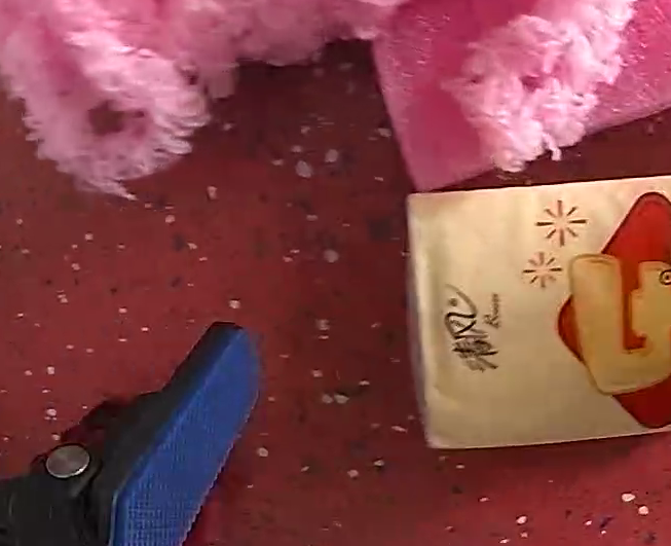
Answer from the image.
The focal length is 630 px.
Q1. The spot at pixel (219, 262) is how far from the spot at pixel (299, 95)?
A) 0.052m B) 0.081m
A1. A

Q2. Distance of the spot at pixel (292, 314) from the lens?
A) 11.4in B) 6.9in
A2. B

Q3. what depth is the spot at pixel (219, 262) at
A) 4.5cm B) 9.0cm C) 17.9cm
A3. C

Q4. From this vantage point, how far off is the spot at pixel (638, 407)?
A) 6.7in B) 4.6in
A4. B

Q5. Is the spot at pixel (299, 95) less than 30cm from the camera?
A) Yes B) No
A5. A

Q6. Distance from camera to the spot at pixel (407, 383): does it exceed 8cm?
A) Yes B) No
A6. A

